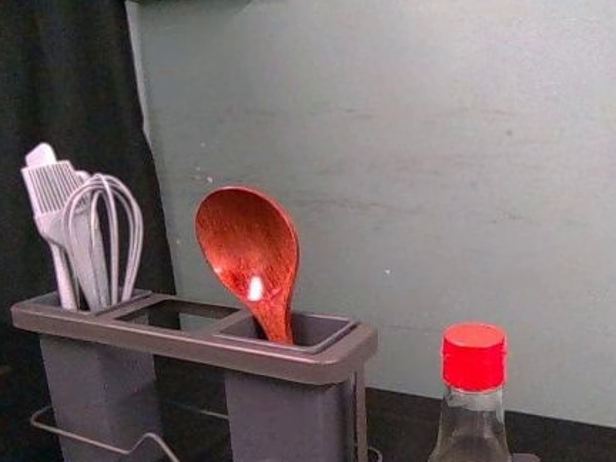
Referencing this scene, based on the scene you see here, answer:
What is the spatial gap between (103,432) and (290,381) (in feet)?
0.502

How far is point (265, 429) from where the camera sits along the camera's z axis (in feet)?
0.979

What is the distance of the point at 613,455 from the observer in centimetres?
42.1

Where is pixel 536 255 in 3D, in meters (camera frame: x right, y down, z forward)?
(0.319, 0.034, 0.757)

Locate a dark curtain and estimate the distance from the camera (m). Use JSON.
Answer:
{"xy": [17, 110], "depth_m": 0.897}

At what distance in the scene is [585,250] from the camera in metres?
0.725

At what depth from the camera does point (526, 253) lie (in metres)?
0.764

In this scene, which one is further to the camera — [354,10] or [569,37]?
[354,10]

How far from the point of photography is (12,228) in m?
0.914

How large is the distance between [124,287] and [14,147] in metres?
0.635

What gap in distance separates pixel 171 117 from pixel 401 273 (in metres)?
0.481

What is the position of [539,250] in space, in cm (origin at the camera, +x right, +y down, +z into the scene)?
(32.2, 2.6, 75.4)

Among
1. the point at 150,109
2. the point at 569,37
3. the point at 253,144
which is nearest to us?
the point at 569,37

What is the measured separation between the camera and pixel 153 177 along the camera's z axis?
3.373ft

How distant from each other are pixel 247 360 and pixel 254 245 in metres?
0.070

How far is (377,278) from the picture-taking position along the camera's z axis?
2.885ft

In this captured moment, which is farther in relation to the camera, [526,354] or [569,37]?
[526,354]

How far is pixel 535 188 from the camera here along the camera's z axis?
0.742 metres
